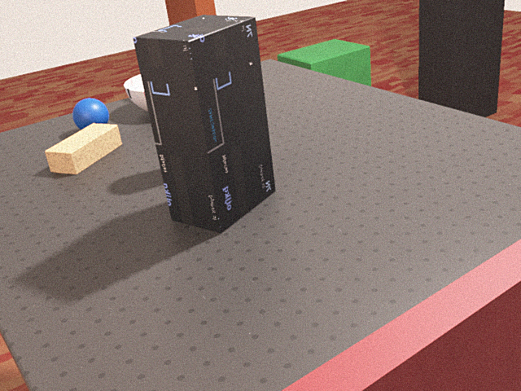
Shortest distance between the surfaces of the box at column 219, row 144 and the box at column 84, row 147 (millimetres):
222 millimeters
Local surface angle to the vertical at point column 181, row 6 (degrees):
0 degrees
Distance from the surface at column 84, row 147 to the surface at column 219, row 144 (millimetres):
315 millimeters
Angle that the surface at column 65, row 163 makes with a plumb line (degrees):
0 degrees
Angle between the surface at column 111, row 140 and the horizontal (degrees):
90 degrees
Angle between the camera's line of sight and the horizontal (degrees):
27 degrees
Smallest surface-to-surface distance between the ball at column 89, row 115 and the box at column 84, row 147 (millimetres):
29 millimeters
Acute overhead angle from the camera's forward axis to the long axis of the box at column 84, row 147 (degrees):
27 degrees
